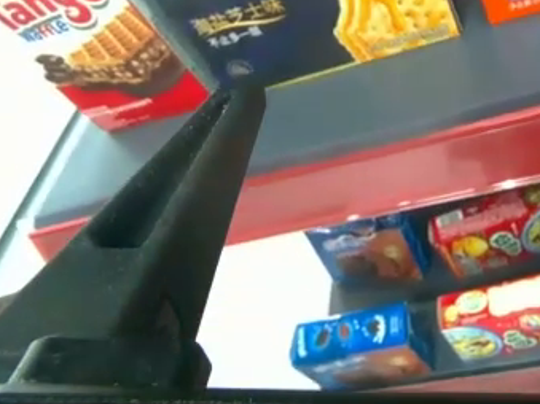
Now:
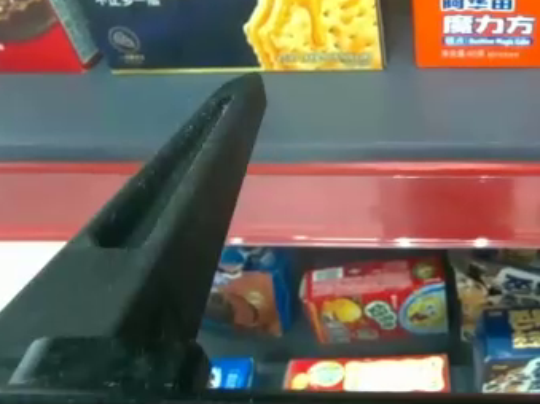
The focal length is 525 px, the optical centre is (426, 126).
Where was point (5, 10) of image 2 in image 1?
[146, 71]
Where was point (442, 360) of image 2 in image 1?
out of view
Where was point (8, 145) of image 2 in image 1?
hidden
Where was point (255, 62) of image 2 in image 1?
[350, 58]
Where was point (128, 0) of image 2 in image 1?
[235, 37]
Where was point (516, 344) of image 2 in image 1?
out of view
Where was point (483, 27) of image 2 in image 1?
out of view
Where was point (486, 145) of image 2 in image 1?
out of view
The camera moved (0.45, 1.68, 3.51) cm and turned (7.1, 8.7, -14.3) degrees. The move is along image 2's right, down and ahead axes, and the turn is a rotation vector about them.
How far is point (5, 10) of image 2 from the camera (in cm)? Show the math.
Same point in image 1: (146, 71)
Lens distortion: too large to triangulate
Depth ≈ 28.1 cm
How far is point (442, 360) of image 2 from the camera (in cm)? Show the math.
Same point in image 1: out of view, so can't triangulate
Depth ≈ 50.2 cm
